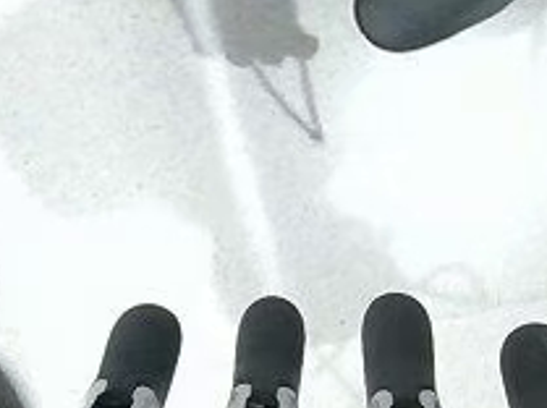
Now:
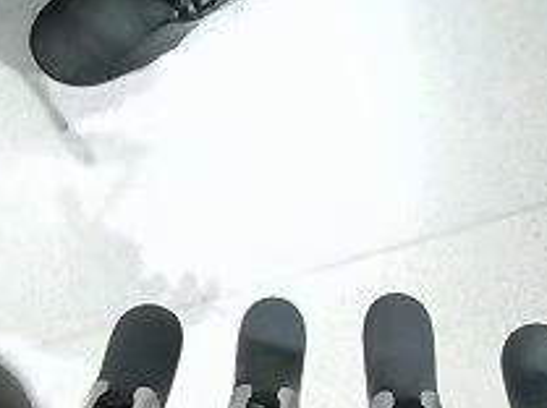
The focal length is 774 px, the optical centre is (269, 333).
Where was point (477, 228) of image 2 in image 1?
out of view
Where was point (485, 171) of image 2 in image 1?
out of view
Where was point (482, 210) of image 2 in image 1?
out of view
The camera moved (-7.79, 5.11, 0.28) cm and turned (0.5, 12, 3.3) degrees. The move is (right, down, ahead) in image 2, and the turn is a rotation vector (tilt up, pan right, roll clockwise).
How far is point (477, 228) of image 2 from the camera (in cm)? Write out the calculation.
Same point in image 1: out of view, so can't triangulate
Depth by eye ≈ 60.8 cm
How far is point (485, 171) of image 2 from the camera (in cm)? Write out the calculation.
Same point in image 1: out of view, so can't triangulate
Depth by eye ≈ 59.4 cm
